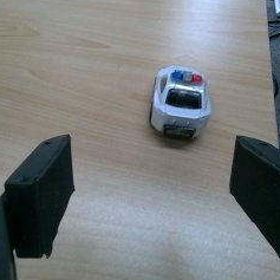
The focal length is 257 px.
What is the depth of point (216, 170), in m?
0.178
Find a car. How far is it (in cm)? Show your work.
Position in the image: (180, 103)
Edge pixels: (176, 137), (187, 68)
Span in the image = sqrt((187 - 176)^2 + (137 - 68)^2) = 70 px
Real span ≈ 4.7 cm
Depth = focal length * real span / span in the image = 257 * 4.7 / 70 = 17.3 cm
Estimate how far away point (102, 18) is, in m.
0.270
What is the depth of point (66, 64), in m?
0.230
